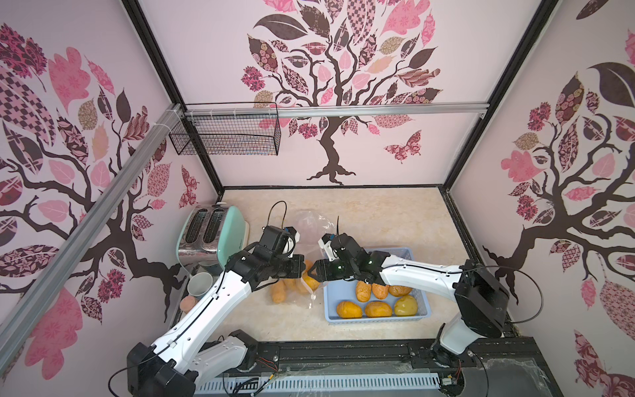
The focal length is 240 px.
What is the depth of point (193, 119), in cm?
92.5
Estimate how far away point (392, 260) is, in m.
0.600
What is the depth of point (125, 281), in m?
0.683
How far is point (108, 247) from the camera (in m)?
0.630
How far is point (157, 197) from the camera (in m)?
0.819
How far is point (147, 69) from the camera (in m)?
0.781
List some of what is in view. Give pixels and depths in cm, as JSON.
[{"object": "mint green toaster", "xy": [209, 232], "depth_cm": 85.0}, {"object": "black wire basket", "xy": [253, 134], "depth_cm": 80.2}, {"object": "yellow green potato", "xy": [406, 304], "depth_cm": 82.2}]
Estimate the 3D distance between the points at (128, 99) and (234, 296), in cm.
65.8
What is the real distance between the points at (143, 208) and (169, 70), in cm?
48.4
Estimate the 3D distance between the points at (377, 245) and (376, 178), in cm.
40.0
